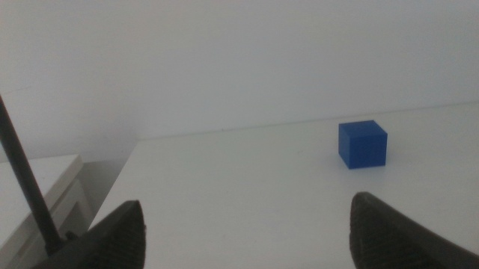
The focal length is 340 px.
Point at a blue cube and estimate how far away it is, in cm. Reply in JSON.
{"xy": [363, 137], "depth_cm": 45.8}
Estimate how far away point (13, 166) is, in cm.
39.4
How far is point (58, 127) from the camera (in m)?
0.637
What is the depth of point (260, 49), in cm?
58.9
